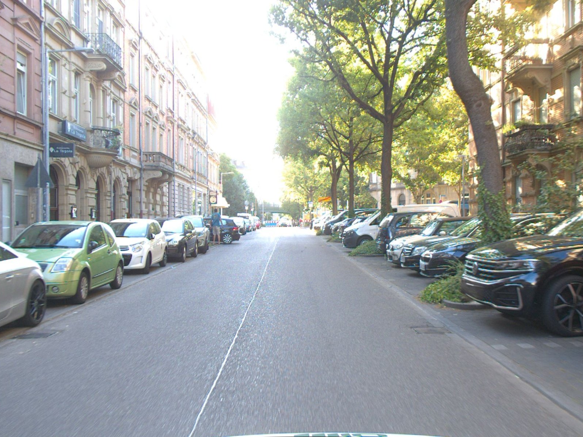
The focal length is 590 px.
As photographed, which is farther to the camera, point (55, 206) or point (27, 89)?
point (55, 206)

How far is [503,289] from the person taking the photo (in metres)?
7.65

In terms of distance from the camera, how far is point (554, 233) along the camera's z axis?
8602 mm

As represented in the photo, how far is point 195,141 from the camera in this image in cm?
5754

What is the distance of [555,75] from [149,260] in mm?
17436

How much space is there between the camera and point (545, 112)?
977 inches

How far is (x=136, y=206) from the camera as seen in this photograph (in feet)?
118

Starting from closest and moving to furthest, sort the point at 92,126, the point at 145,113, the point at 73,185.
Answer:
the point at 73,185, the point at 92,126, the point at 145,113

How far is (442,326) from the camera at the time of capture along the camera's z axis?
8.38 meters

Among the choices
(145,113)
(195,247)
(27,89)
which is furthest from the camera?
(145,113)

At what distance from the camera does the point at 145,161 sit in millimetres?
36506

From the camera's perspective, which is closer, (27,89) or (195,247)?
(27,89)

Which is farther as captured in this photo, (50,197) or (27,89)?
(50,197)

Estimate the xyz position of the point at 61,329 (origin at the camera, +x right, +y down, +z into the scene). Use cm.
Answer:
(-326, 150, 846)

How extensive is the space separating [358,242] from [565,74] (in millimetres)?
10342

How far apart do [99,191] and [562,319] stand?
26077mm

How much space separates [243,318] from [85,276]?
12.3 feet

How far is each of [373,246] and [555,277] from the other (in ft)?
49.3

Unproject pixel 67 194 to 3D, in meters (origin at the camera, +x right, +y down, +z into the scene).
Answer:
(-9.30, -0.96, 24.76)

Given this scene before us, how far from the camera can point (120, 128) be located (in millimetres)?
27749

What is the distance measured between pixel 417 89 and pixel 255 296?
11.1 m

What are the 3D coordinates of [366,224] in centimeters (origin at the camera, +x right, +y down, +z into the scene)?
(314, 25, 2467)

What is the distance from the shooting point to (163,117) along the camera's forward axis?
141 ft
